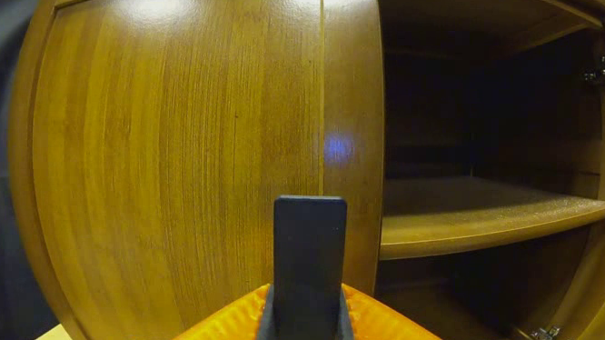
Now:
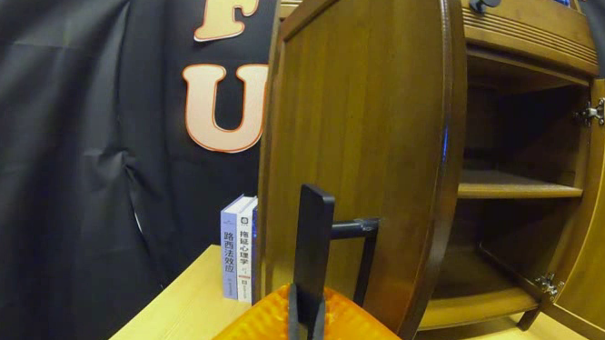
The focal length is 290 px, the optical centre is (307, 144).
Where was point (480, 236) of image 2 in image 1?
[454, 265]
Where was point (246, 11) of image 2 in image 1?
hidden
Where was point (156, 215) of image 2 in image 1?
hidden
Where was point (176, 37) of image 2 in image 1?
hidden
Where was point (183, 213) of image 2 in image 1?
hidden
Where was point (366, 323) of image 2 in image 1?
on the gripper
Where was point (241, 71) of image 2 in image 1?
hidden
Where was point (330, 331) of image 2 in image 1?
on the gripper
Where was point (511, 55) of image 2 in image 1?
out of view
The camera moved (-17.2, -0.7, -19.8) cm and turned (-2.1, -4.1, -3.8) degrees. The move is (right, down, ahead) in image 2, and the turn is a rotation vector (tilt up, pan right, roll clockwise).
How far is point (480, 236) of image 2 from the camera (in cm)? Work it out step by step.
Match in image 1: (454, 265)
Lens distortion: too large to triangulate
Depth by eye ≈ 70.5 cm
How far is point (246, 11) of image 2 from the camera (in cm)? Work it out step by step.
Match in image 1: hidden, so can't triangulate
Depth by eye ≈ 87.4 cm
